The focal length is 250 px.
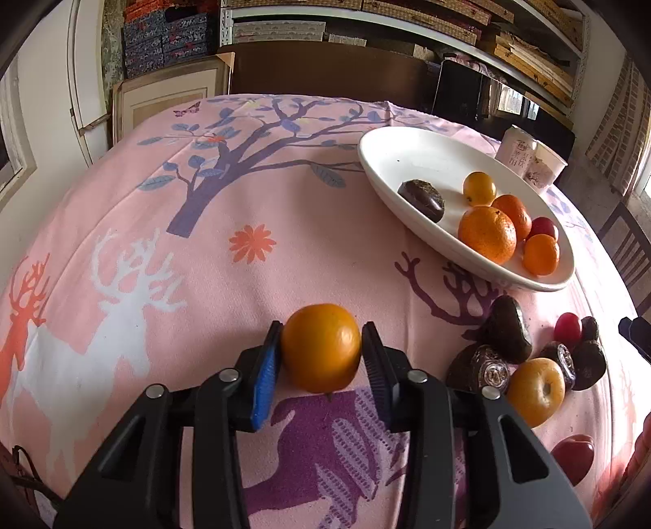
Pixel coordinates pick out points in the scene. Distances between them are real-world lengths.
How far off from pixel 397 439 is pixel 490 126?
2.685 meters

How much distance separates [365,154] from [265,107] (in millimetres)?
279

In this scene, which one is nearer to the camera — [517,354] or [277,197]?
[517,354]

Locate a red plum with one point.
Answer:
[573,456]

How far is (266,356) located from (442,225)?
177 millimetres

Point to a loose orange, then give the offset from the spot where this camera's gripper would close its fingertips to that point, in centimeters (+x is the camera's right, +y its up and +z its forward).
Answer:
(321,346), offset (0.0, 0.4, -3.7)

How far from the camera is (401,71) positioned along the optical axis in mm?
771

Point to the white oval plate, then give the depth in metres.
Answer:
(407, 151), 0.266 metres

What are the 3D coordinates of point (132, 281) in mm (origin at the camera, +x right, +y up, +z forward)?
(-126, -9, 131)

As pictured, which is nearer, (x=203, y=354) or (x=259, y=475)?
(x=259, y=475)

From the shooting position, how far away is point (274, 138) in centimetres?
27.2

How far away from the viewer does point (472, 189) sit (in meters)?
0.204

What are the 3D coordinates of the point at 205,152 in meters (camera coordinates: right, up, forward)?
(-0.135, 0.134, 0.245)

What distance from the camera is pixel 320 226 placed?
17.9 cm

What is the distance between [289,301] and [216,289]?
1.74 inches

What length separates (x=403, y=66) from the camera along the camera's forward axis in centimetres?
75.3

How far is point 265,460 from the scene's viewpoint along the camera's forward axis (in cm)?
8.6

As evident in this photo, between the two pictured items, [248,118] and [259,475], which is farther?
[248,118]

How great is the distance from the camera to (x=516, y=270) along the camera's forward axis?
16.5 cm

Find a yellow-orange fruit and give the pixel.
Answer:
[537,391]

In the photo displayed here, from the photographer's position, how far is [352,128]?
32.5 centimetres
